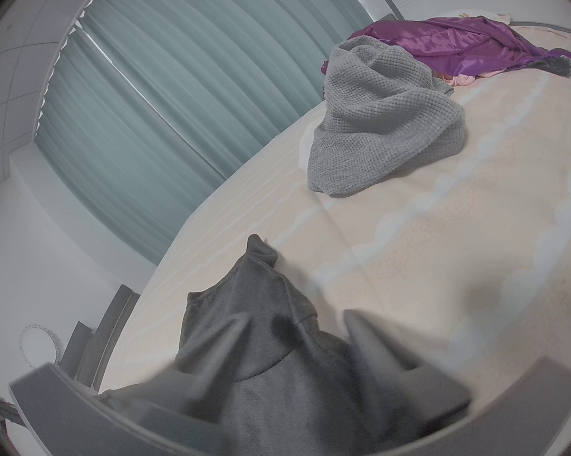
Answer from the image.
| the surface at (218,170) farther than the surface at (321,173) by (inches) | 44.7 |
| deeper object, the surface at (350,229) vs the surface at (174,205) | surface at (174,205) |
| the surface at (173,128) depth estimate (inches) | 42.9 |
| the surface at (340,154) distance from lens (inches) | 6.3 |
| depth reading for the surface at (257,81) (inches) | 37.4 |
